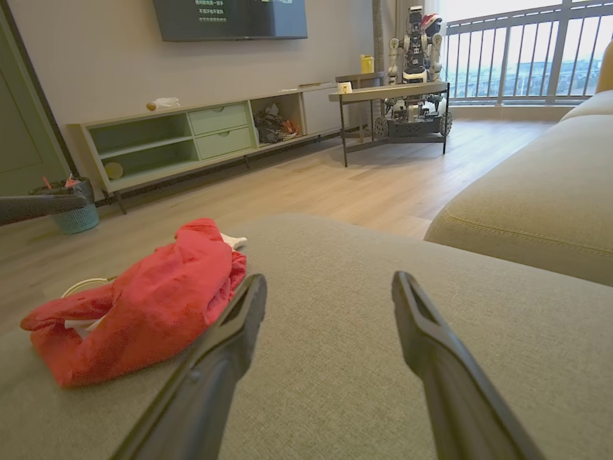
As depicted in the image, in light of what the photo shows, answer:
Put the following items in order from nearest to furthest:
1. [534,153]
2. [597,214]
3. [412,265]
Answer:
1. [412,265]
2. [597,214]
3. [534,153]

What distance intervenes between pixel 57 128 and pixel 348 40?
253.8 cm

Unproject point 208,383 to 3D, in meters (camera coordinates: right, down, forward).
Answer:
(-0.022, 0.034, 0.069)

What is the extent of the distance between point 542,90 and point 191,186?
3367mm

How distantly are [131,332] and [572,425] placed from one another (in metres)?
0.283

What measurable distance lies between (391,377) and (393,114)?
3.040m

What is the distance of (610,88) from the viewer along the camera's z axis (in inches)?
75.74

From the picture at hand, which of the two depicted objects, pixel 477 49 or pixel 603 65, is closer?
pixel 603 65

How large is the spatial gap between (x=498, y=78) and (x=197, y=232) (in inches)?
153.06

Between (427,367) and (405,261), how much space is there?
0.893ft

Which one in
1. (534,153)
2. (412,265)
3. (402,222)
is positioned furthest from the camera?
(402,222)

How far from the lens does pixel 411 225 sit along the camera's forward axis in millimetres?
1258

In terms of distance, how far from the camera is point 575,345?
0.649 ft

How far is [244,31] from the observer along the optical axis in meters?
2.367

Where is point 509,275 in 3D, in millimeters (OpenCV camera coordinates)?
(196, 43, 291)

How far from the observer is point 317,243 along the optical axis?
0.411 metres

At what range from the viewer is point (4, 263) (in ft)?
4.873

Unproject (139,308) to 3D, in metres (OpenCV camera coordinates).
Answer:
(-0.123, 0.058, 0.235)

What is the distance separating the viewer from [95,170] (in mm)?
1934

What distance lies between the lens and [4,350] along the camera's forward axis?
32.1cm

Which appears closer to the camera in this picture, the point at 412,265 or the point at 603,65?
the point at 412,265

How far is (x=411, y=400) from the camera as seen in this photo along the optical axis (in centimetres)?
18.0
